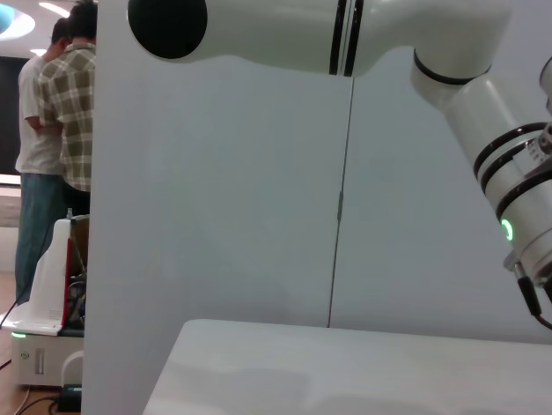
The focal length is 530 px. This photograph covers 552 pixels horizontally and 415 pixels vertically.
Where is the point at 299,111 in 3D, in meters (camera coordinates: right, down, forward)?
(0.035, -0.141, 0.782)

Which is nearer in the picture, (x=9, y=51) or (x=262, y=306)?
(x=262, y=306)

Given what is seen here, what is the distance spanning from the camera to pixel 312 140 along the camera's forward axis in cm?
78.9

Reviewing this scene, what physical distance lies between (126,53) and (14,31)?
13.415 ft

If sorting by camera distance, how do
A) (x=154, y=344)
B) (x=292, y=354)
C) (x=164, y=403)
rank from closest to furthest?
(x=164, y=403), (x=292, y=354), (x=154, y=344)

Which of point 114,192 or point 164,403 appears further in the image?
point 114,192

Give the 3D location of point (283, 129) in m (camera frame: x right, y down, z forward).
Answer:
(0.010, -0.115, 0.787)

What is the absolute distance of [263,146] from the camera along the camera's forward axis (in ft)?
2.602

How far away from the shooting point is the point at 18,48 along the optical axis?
4.274 meters

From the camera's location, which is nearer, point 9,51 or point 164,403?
point 164,403

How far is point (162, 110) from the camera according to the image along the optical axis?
0.790m

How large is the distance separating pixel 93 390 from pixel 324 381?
0.442 m

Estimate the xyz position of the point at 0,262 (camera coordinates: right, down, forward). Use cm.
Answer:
(-175.0, 34.7, 343.4)

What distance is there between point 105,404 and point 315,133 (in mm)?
549

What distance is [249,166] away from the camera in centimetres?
79.9

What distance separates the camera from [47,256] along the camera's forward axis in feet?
6.589

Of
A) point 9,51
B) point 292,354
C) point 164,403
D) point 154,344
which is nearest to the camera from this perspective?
point 164,403

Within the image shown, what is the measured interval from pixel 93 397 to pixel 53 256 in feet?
4.094

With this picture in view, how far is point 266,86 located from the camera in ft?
2.550

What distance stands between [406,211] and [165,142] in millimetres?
377

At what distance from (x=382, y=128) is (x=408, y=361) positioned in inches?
13.00

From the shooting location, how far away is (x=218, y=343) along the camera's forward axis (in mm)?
696

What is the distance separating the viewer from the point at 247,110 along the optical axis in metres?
0.784
